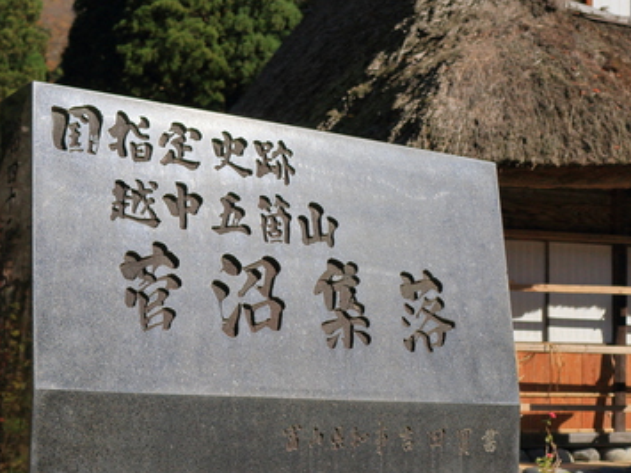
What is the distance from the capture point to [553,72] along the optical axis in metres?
8.88

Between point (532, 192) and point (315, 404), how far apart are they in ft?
22.4

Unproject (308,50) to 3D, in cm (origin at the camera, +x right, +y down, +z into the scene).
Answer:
(-8, -240, 1339)

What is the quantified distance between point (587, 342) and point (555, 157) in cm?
230

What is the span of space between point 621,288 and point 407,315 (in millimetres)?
6430

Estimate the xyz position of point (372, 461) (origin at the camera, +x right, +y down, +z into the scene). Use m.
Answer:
(0.19, 0.74, 3.33)

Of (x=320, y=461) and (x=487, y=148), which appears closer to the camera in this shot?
(x=320, y=461)

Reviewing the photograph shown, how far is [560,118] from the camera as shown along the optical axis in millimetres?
8500

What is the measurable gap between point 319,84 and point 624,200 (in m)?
3.64

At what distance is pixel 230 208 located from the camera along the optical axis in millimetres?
3287

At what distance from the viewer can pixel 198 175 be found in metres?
3.25

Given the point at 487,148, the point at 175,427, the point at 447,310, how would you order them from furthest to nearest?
1. the point at 487,148
2. the point at 447,310
3. the point at 175,427

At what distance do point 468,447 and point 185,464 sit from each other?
42.1 inches

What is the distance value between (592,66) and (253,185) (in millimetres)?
6479

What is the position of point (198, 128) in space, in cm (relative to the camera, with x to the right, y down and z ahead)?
(-37, -34, 331)

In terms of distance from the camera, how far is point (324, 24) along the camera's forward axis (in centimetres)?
1385

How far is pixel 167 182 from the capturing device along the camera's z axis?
318cm

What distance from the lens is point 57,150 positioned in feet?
9.91

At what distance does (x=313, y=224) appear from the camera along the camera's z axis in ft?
11.2

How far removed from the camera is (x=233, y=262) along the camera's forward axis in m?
3.23

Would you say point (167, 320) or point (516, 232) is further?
point (516, 232)

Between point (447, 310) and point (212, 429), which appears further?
point (447, 310)

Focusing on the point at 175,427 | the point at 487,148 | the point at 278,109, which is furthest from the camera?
the point at 278,109
